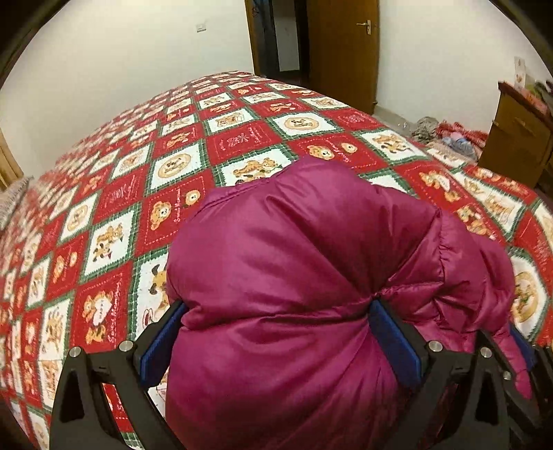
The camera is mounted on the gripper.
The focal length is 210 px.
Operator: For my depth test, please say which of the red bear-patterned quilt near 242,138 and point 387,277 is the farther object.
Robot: red bear-patterned quilt near 242,138
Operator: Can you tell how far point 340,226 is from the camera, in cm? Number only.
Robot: 9.0
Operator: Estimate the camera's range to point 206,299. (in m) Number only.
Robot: 0.081
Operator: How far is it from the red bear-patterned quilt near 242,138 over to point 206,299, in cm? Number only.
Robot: 24.7
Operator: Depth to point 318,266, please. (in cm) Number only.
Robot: 8.7
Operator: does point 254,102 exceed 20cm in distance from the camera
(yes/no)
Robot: yes
